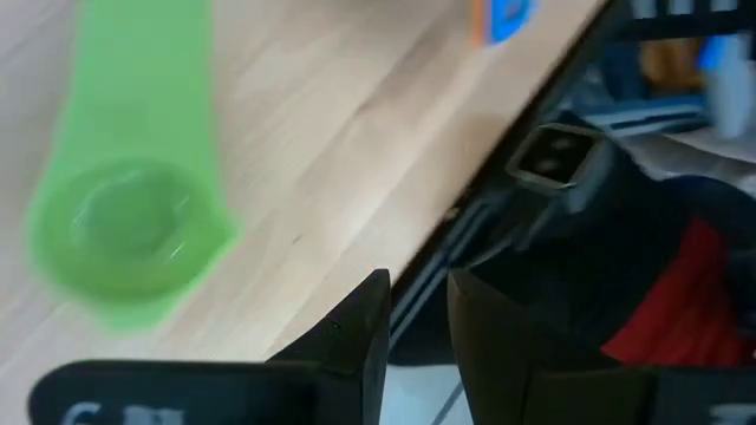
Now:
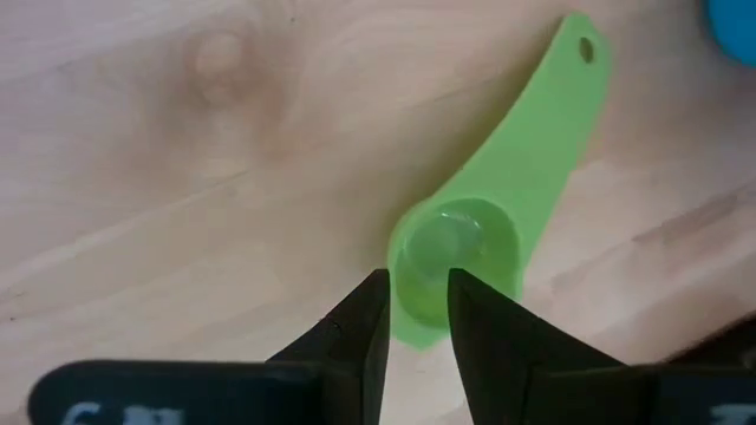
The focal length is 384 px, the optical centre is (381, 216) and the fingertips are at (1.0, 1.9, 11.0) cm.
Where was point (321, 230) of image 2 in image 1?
out of view
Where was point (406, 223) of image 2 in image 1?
[31, 223]
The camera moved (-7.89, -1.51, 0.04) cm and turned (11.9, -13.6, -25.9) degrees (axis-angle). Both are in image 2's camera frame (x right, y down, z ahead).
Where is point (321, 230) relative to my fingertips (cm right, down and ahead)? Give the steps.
Match in image 1: out of view, so can't triangulate
Depth: about 14.8 cm
Right of the camera = (x - centre x) * depth / focal length = (321 - 381) * 14.8 / 384 = -2.3 cm
Down from the camera = (y - centre y) * depth / focal length = (230 - 216) * 14.8 / 384 = 0.5 cm
From the fingertips = (right, down, depth) - fingertips = (-2.3, 0.5, 14.8) - (1.0, 1.9, 11.0) = (-3.3, -1.4, 3.8) cm
Would the fingertips close on that exact spot? no
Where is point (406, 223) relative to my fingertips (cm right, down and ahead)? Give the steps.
Match in image 1: (31, 223)
Lens distortion: small
Without the rotation = (31, 223) rotated by (-11.9, 13.6, 25.9) degrees = (181, 183)
Parallax in x = 181 - 406 = -225 px
Pixels from centre = 181 - 381 = -200 px
Depth = (focal length * move right - pixels from centre * move ahead) / parallax = (384 * (-7.89) - (-200) * 0.04) / (-225) = (-3029.76 - (-8)) / (-225) = -3021.76 / (-225) = 13.4 cm
Right of the camera = (x - centre x) * depth / focal length = (406 - 381) * 13.4 / 384 = 0.9 cm
Down from the camera = (y - centre y) * depth / focal length = (223 - 216) * 13.4 / 384 = 0.2 cm
From the fingertips = (right, down, depth) - fingertips = (0.9, 0.2, 13.4) - (1.0, 1.9, 11.0) = (-0.1, -1.7, 2.4) cm
Would the fingertips close on that exact spot? no
